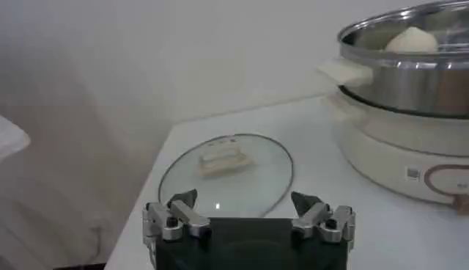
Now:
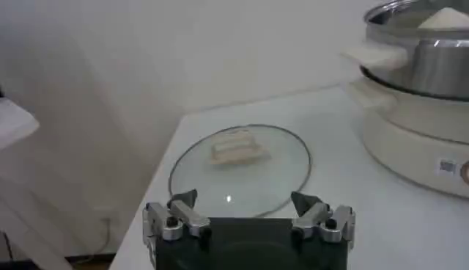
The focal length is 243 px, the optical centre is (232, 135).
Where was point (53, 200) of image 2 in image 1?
[41, 212]
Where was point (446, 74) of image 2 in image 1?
[406, 92]
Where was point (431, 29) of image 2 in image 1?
[394, 52]
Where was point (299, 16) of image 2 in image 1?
[281, 30]
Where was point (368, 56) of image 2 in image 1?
[340, 73]
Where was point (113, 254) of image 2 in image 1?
[103, 264]
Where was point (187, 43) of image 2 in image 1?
[175, 56]
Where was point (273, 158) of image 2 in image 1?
[259, 167]
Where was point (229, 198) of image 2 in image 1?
[217, 205]
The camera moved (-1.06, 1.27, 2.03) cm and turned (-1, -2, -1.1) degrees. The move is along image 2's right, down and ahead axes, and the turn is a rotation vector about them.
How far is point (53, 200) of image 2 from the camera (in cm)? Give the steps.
In image 1: (41, 212)
Lens distortion: small
With the camera's turn undone = (41, 212) rotated by (1, 2, 1.1) degrees = (54, 202)
Disparity in y = 202 - 200 = 2 px, too small to triangulate
Depth by eye ≈ 109.3 cm
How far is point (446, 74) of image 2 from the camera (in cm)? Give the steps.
In image 1: (406, 92)
Lens distortion: small
With the camera's turn undone = (406, 92) rotated by (1, 2, 1.1) degrees = (421, 90)
Disparity in x = 421 - 446 = -25 px
Pixels from centre = 421 - 232 = 189 px
Depth = (focal length · move right - pixels from centre · move ahead) / disparity = (243 · (-1.06) - 189 · 2.03) / (-25) = (-257.58 - 383.67) / (-25) = -641.25 / (-25) = 25.6 cm
